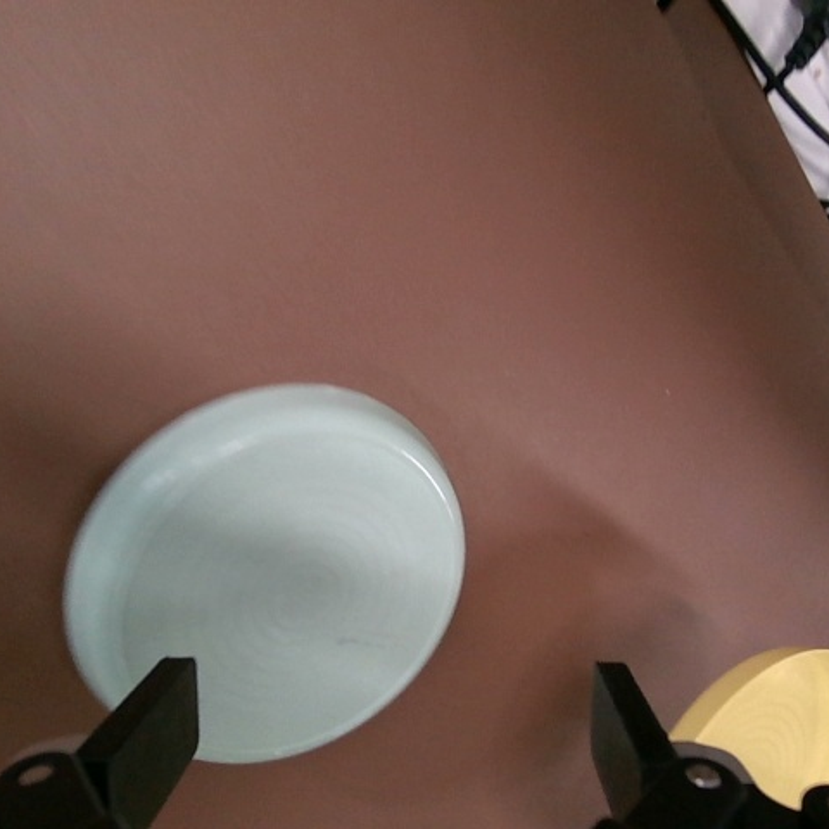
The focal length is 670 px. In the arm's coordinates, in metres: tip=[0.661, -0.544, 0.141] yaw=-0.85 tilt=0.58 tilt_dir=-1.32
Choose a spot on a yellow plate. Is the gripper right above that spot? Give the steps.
Yellow plate: at (797, 712)
Spot straight below the gripper: (249, 484)
Gap right in the image ~ 0.316 m
Gap up in the image ~ -0.218 m
Image right, in the arm's axes = (cos(yaw), sin(yaw)) = (cos(-0.85), sin(-0.85)) = (0.660, -0.751)
Image up, in the arm's axes = (-sin(yaw), cos(yaw)) = (0.751, 0.660)
Move = gap right * image right + gap up * image up = 0.316 * (0.660, -0.751) + (-0.218) * (0.751, 0.660) = (0.045, -0.381) m
Goal = tip + move = (0.661, -0.544) + (0.045, -0.381) = (0.706, -0.925) m
Length of the move = sqrt(0.045**2 + (-0.381)**2) = 0.384 m
Lined up (within 0.02 m)? 0.384 >= 0.02, so no
